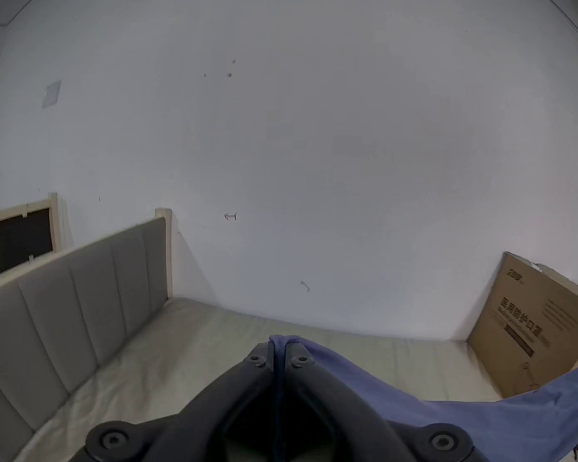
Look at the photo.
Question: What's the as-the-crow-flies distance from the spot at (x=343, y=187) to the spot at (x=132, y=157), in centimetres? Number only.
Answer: 89.6

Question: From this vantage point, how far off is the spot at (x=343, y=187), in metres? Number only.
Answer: 0.819

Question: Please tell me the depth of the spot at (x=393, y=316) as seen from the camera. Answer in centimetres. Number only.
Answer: 91.8

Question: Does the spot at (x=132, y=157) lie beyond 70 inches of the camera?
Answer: Nope

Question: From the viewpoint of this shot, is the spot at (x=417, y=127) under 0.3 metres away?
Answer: Nope

